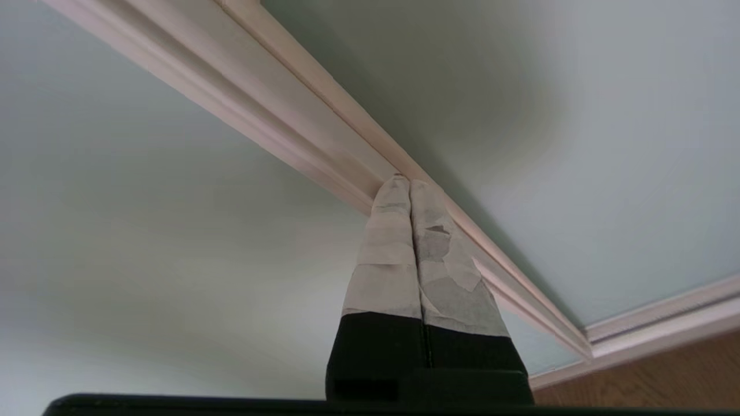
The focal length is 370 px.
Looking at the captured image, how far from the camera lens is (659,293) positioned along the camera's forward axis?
593mm

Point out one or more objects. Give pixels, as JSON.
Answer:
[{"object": "thin silvery frame strip", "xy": [277, 109]}]

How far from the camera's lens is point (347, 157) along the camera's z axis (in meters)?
0.20

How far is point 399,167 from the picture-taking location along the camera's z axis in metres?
0.25
